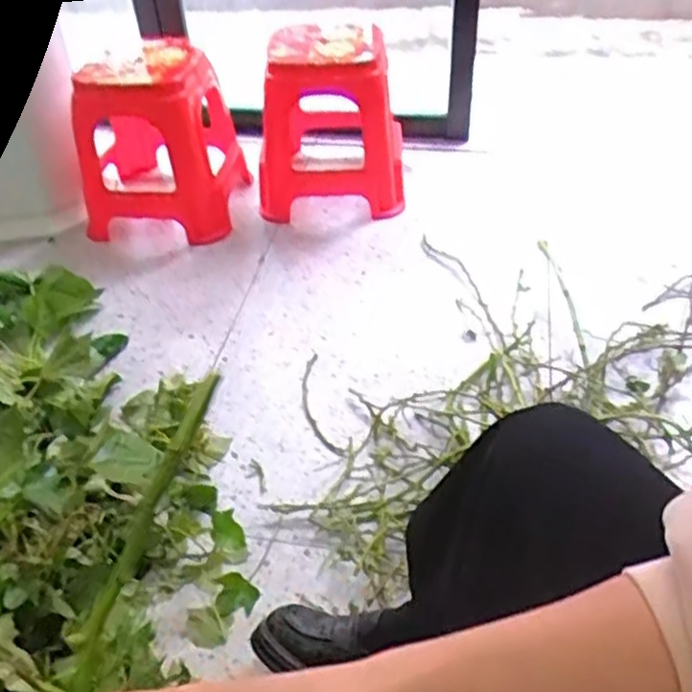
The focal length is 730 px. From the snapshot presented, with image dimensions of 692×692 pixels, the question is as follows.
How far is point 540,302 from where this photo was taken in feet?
4.390

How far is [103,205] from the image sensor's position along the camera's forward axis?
1630 millimetres

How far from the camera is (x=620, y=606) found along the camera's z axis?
33.9 cm

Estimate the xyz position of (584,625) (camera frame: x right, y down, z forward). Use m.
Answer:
(0.109, 0.128, 0.334)

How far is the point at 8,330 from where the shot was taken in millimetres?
1440

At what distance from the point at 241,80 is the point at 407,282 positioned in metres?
0.623

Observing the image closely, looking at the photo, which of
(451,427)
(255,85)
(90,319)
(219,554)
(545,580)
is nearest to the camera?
(545,580)

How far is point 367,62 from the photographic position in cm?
149.8

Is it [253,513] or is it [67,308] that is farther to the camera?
[67,308]

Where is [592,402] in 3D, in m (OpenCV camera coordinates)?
(0.407, 0.093, 1.202)

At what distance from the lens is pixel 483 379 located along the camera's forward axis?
129.4cm

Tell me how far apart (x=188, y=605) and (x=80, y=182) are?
1015 millimetres

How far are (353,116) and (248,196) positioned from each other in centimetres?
33.1

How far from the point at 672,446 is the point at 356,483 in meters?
0.496

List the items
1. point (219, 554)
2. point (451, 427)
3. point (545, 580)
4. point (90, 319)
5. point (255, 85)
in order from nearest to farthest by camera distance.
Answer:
point (545, 580)
point (219, 554)
point (451, 427)
point (90, 319)
point (255, 85)

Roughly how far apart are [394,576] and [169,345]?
2.116ft

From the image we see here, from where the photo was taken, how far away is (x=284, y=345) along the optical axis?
1.361 m

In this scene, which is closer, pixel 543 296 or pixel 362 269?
pixel 543 296

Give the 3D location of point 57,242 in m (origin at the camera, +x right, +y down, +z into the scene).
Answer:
(-0.648, -0.234, 1.638)

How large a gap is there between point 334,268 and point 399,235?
0.163 metres

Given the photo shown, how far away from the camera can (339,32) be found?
153.3 cm

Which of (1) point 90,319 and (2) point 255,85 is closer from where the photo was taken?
(1) point 90,319

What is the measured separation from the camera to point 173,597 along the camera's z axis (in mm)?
988
